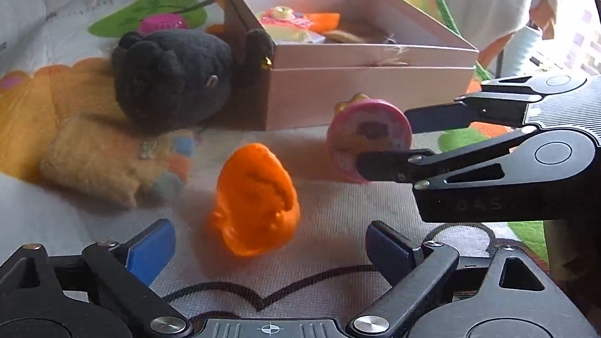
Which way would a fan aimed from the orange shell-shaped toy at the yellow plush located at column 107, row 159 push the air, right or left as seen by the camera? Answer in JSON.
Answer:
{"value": "left"}
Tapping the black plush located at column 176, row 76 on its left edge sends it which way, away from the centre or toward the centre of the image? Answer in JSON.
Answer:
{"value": "toward the centre"}
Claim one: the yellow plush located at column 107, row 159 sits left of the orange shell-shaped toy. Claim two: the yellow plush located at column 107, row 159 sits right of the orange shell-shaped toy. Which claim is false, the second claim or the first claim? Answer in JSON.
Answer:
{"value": "the second claim"}
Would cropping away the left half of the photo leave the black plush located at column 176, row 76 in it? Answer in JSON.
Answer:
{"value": "no"}
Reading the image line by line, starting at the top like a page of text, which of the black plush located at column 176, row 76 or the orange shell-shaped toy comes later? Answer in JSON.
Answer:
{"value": "the orange shell-shaped toy"}
